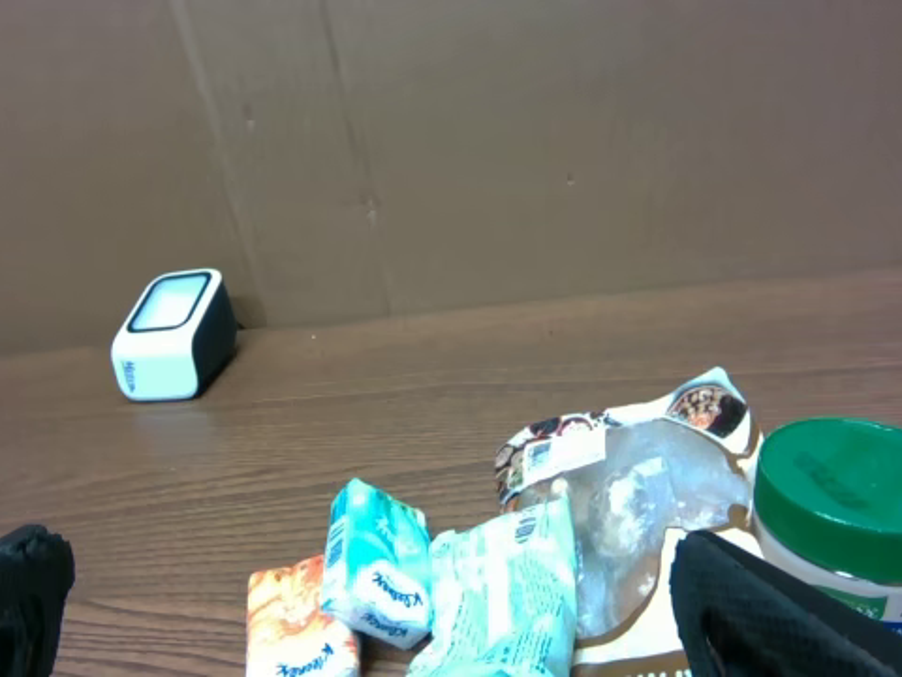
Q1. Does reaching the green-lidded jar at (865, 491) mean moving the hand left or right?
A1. Right

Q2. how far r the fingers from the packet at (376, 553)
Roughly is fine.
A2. 8 inches

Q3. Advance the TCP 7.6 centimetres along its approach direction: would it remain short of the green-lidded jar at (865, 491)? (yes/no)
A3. Yes

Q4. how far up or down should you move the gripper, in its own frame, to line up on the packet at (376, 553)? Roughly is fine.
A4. 6 inches down

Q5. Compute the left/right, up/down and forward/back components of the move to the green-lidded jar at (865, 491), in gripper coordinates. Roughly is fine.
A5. 7 inches right, 3 inches down, 4 inches forward

